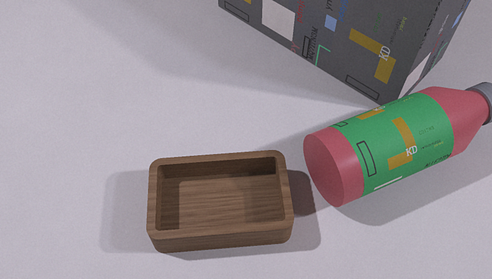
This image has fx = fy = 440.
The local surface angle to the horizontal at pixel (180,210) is 0 degrees.
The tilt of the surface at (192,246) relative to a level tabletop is 90 degrees.
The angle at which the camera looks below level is 56 degrees.
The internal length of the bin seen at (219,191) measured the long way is 3.3 inches.
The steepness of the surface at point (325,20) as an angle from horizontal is 90 degrees.
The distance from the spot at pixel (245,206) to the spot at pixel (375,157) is 3.7 inches.
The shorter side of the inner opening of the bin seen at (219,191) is 1.9 inches.
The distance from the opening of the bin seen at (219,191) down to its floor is 0.8 inches.
